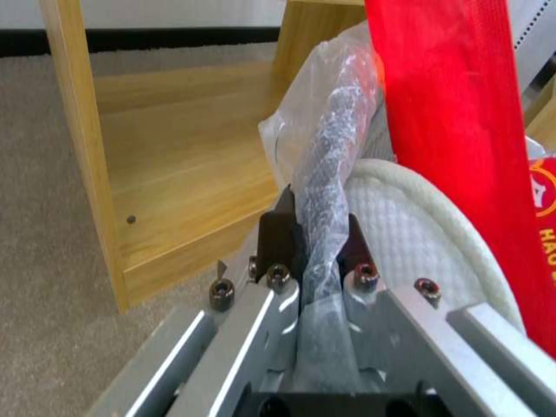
Judging by eye, the spot at (x=402, y=190) is 18.4cm from the camera.
The photo places the spot at (x=86, y=241) at a depth of 50.4cm.
The segment joining the spot at (x=402, y=190) and the spot at (x=24, y=297) has a length of 54.8cm.
Measured from the camera, the spot at (x=479, y=141) is 15.9cm away.
The spot at (x=24, y=297) is at a depth of 43.5cm.
In this image, the depth of the spot at (x=76, y=39) is roughly 22.1cm.
The distance from the camera to the spot at (x=425, y=58) comes out to 16.9cm.
Measured point to point, the spot at (x=76, y=39) and the spot at (x=86, y=241) are 36.7cm apart.
